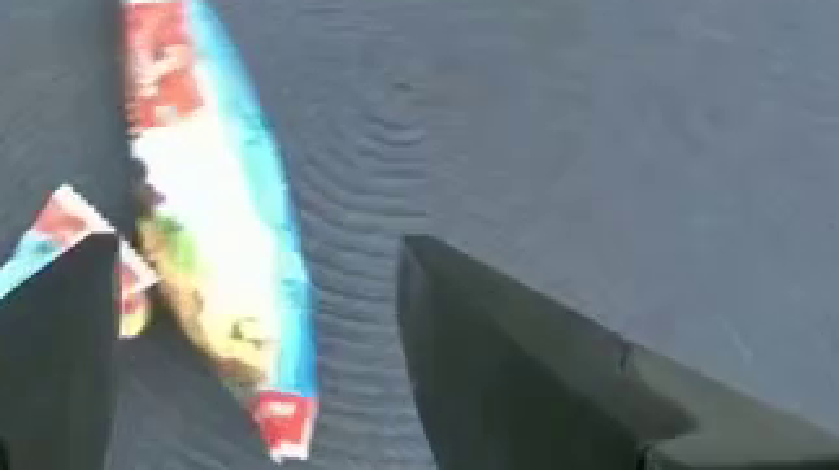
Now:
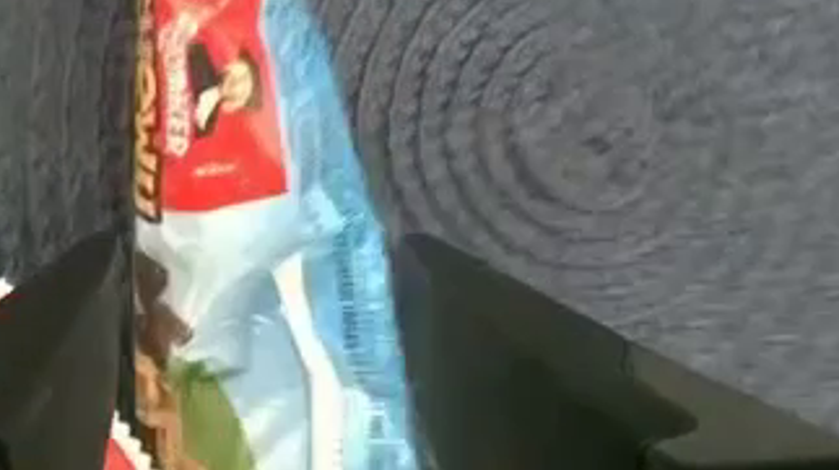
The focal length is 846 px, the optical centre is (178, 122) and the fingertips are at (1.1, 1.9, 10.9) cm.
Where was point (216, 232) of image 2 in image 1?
[173, 143]
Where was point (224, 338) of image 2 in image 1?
[185, 203]
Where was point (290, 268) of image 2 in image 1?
[221, 163]
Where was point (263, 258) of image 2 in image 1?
[204, 159]
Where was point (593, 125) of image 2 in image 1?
[398, 77]
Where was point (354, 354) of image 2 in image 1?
[262, 209]
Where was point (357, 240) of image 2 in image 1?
[258, 144]
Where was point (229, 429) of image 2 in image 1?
[193, 256]
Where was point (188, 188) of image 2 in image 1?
[152, 117]
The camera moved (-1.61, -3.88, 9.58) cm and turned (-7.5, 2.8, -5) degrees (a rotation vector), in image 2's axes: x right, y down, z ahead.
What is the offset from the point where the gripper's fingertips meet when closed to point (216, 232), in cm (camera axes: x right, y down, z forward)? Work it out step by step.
In image 1: (173, 143)
Lens distortion: small
Without the rotation = (173, 143) rotated by (7.5, -2.8, 5) degrees = (134, 30)
Disparity in y = 30 − 232 = -202 px
Pixels from centre = 30 − 122 = -92 px
Depth = (focal length × move down − pixels from centre × move ahead) ÷ disparity = (846 × (-3.88) − (-92) × 9.58) ÷ (-202) = (-3282.48 − (-881.36)) ÷ (-202) = -2401.12 ÷ (-202) = 11.9 cm
Right of the camera = (x − centre x) × depth ÷ focal length = (216 − 178) × 11.9 ÷ 846 = 0.5 cm
Down from the camera = (y − centre y) × depth ÷ focal length = (232 − 122) × 11.9 ÷ 846 = 1.5 cm
Offset = (right, down, depth) − fingertips = (0.5, 1.5, 11.9) − (1.1, 1.9, 10.9) = (-0.6, -0.4, 1.0) cm
Would the fingertips close on that exact spot? maybe
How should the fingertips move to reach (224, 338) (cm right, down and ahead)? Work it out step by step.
In image 1: (185, 203)
Lens distortion: small
Without the rotation = (185, 203) rotated by (7.5, -2.8, 5) degrees = (141, 91)
Disparity in y = 91 − 338 = -247 px
Pixels from centre = 91 − 122 = -31 px
Depth = (focal length × move down − pixels from centre × move ahead) ÷ disparity = (846 × (-3.88) − (-31) × 9.58) ÷ (-247) = (-3282.48 − (-296.98)) ÷ (-247) = -2985.5 ÷ (-247) = 12.1 cm
Right of the camera = (x − centre x) × depth ÷ focal length = (224 − 178) × 12.1 ÷ 846 = 0.7 cm
Down from the camera = (y − centre y) × depth ÷ focal length = (338 − 122) × 12.1 ÷ 846 = 3.1 cm
Offset = (right, down, depth) − fingertips = (0.7, 3.1, 12.1) − (1.1, 1.9, 10.9) = (-0.4, 1.2, 1.2) cm
Would the fingertips close on that exact spot? maybe
